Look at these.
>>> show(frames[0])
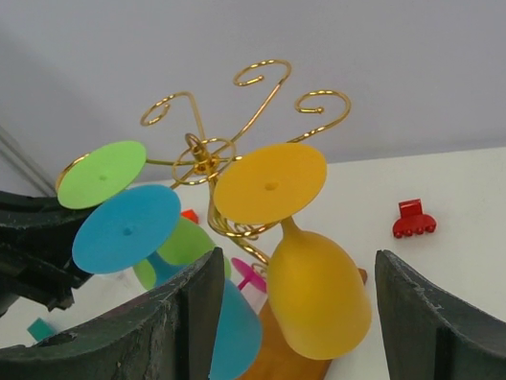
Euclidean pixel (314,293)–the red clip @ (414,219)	338 millimeters
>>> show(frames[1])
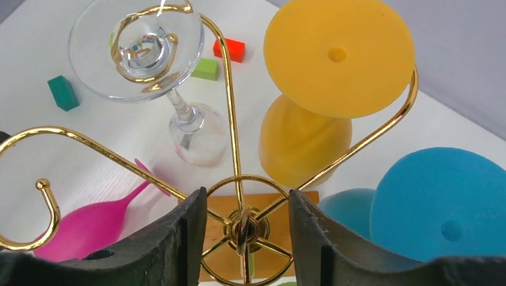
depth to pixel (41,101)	513 millimeters
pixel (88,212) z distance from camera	404 millimeters
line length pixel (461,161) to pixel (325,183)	347 millimeters
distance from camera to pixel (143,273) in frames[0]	334 millimeters
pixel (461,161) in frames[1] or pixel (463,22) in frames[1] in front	Pixel (461,161) in frames[1]
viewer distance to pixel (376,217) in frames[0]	647 millimeters
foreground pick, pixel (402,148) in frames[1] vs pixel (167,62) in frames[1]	Pixel (167,62) in frames[1]
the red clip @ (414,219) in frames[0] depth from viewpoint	578 millimeters
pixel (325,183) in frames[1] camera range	479 millimeters
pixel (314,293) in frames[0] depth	300 millimeters
